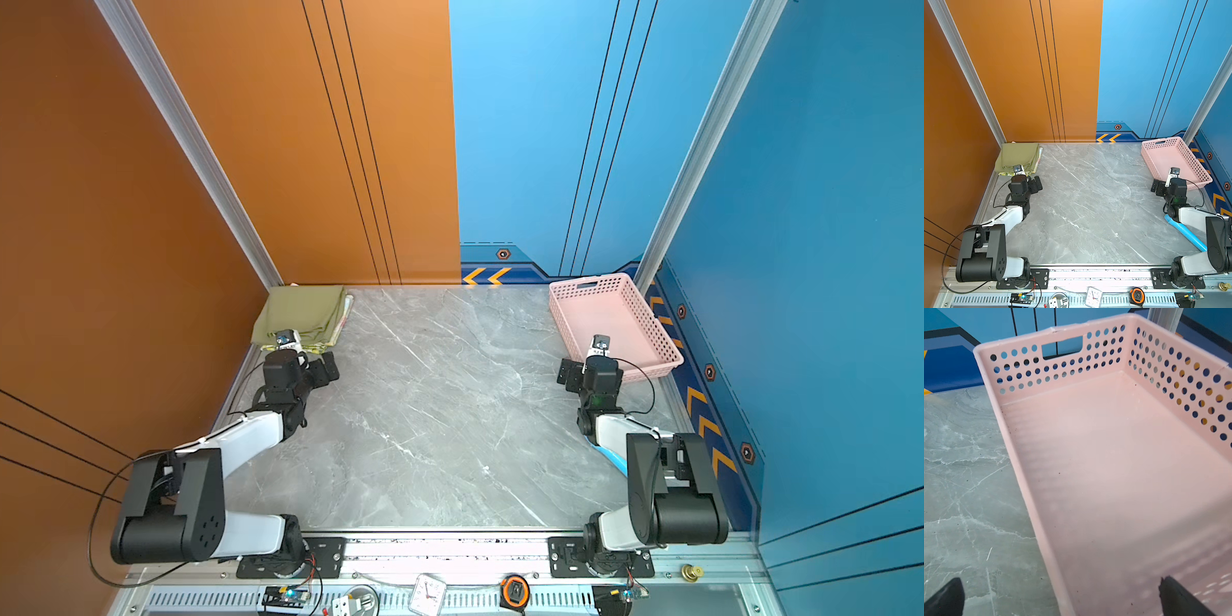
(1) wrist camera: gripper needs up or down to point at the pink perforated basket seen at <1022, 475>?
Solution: Up
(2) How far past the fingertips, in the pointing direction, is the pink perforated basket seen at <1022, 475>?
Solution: 66 mm
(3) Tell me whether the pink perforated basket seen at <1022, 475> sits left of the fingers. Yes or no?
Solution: Yes
